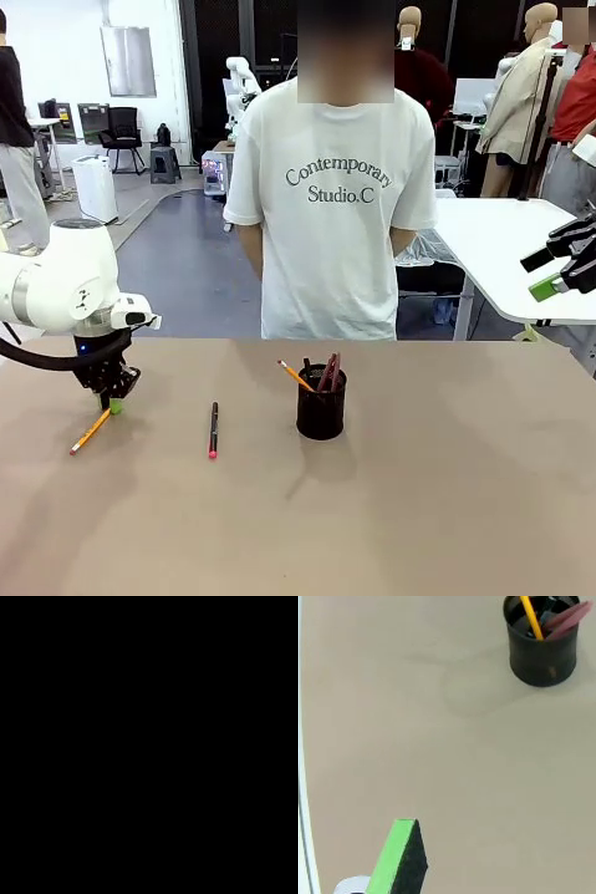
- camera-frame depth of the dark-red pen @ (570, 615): 17.0 in.
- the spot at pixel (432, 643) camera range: 22.6 in.
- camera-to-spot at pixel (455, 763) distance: 20.1 in.
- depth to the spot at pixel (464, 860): 18.4 in.
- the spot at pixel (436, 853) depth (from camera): 18.8 in.
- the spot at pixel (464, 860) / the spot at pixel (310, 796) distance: 7.9 in.
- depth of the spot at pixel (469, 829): 18.9 in.
